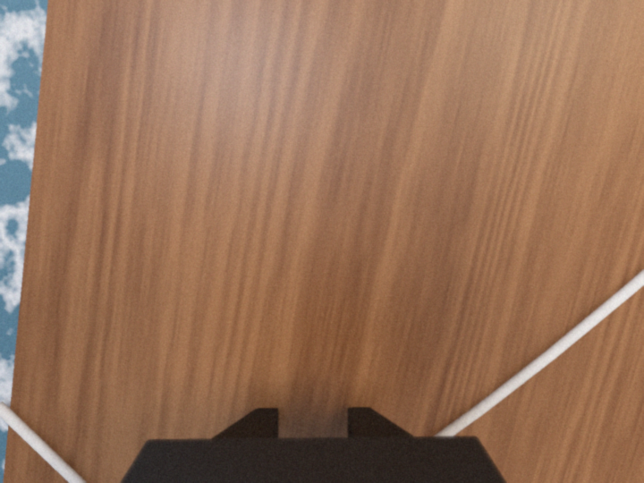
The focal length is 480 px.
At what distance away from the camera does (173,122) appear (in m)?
0.150

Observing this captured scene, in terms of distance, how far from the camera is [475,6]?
14.4cm

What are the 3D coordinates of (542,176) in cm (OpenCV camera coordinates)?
(7.0, -2.1, 15.3)

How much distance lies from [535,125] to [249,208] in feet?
0.308

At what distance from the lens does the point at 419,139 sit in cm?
15.1

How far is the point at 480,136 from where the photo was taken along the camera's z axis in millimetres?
150

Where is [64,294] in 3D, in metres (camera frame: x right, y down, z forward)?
(-0.085, 0.018, 0.158)

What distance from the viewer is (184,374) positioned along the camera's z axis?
0.163 m

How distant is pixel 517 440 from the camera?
16.7 cm

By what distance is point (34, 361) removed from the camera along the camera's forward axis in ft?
0.532

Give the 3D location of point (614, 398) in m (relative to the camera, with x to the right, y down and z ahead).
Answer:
(0.100, 0.054, 0.165)

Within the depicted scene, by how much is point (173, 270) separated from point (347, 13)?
97 millimetres

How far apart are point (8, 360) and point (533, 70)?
0.196m

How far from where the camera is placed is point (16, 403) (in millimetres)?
164

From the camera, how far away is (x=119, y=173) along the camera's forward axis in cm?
15.2
